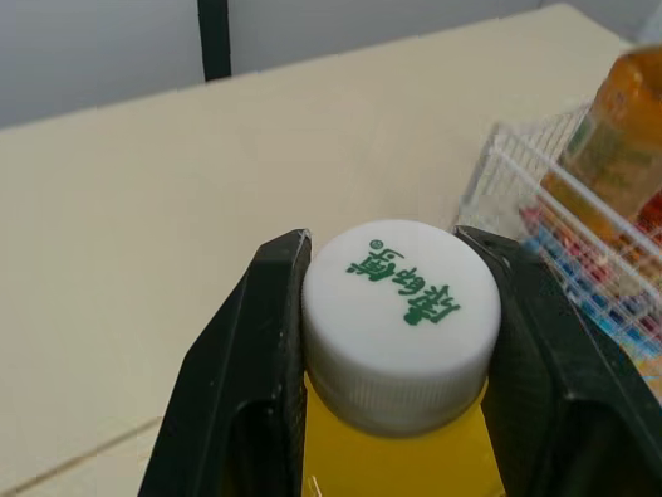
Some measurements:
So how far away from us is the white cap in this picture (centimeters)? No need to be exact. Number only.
7
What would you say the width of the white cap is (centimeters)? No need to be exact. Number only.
3
